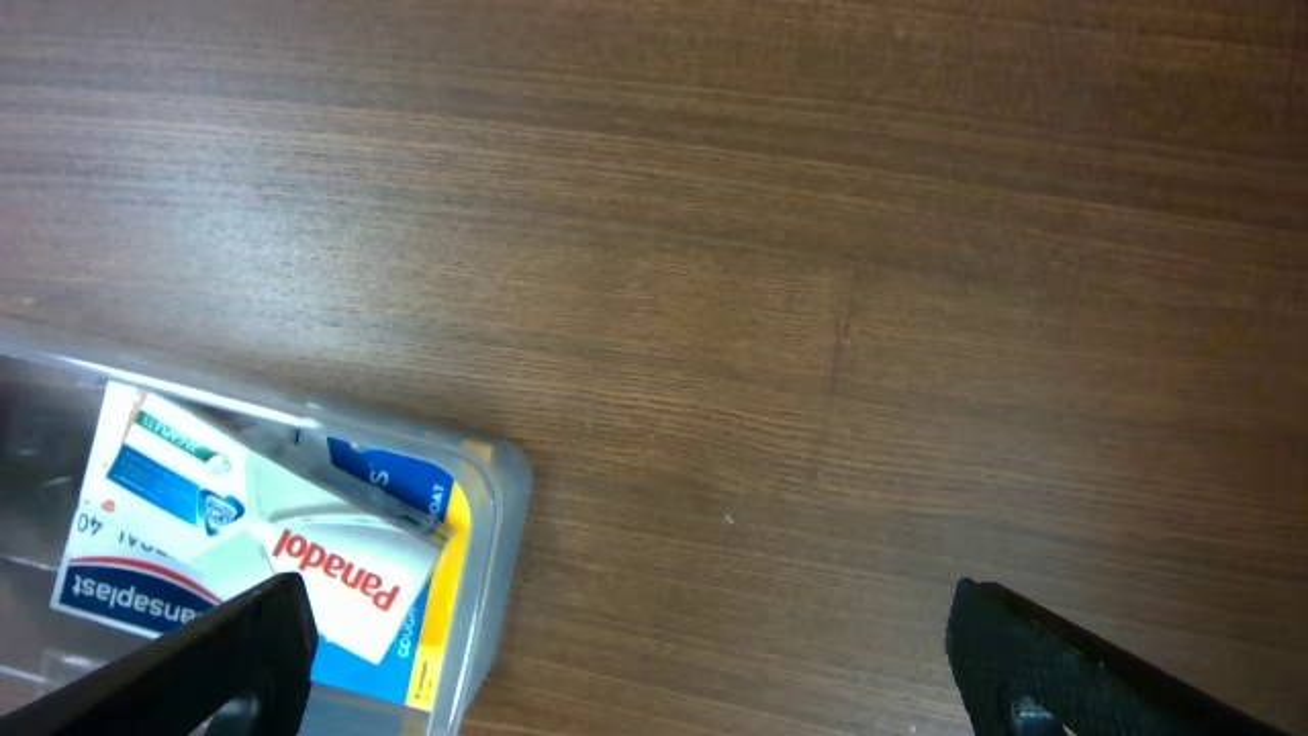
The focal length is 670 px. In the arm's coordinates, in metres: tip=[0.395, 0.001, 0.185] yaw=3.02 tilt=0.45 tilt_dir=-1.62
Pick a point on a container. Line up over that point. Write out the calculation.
Container: at (62, 366)
Going straight down, the gripper lands at: (664, 454)
Gap right in the picture: about -0.287 m
Gap up in the picture: about 0.035 m
Picture right, in the arm's axes = (cos(yaw), sin(yaw)) = (cos(3.02), sin(3.02)) = (-0.993, 0.121)
Picture up, in the arm's axes = (-sin(yaw), cos(yaw)) = (-0.121, -0.993)
Move = gap right * picture right + gap up * picture up = -0.287 * (-0.993, 0.121) + 0.035 * (-0.121, -0.993) = (0.281, -0.069) m
Target = tip + move = (0.395, 0.001) + (0.281, -0.069) = (0.676, -0.068) m
Distance to move = sqrt(0.281^2 + (-0.069)^2) = 0.289 m
Lined up before moving (within 0.02 m)? 0.289 >= 0.02, so no
